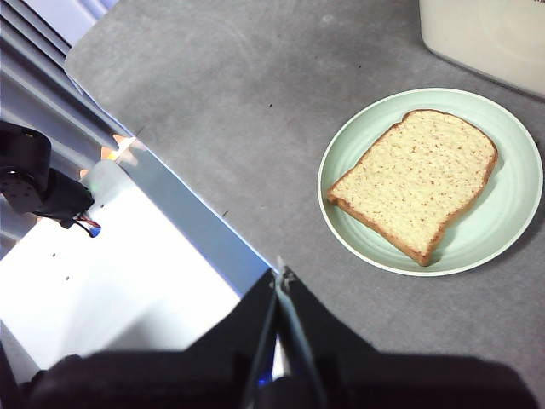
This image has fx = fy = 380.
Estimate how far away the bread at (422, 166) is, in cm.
38.3
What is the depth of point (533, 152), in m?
0.338
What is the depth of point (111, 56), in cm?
68.0
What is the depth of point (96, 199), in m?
0.533
